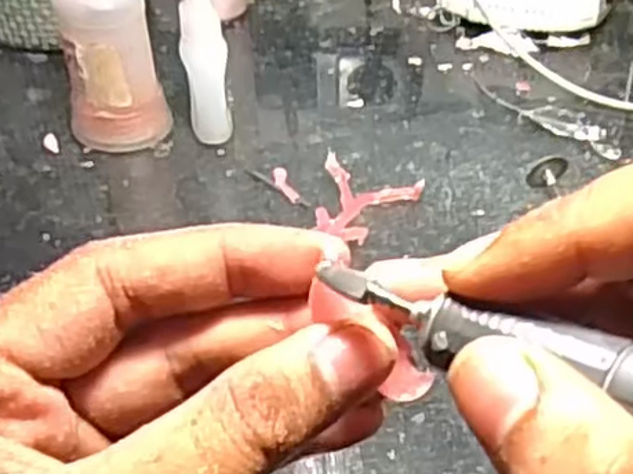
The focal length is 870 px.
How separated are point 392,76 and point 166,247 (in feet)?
1.027

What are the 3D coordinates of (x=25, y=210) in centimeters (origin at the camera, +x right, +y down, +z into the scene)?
(-11.7, -1.0, 38.9)

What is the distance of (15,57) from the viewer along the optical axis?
0.488 metres

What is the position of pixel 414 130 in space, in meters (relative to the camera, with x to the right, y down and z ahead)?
(0.051, -0.053, 0.435)

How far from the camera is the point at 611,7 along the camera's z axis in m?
0.513

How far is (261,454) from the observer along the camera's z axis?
161mm

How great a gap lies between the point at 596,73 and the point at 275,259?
0.348 m

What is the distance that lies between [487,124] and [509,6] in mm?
94

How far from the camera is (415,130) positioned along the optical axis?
1.429 feet

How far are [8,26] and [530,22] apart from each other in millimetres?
276

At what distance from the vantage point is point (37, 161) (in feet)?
1.364

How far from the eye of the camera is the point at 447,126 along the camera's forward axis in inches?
17.30

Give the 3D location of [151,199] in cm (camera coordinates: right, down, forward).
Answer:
(-6.9, -1.6, 39.6)

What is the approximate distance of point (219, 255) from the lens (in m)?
0.186

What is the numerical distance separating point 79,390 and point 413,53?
0.349 meters

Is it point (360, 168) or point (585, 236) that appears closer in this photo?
point (585, 236)

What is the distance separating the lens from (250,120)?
0.443m

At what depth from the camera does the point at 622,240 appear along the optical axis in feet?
0.430

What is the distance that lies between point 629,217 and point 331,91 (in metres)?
0.342
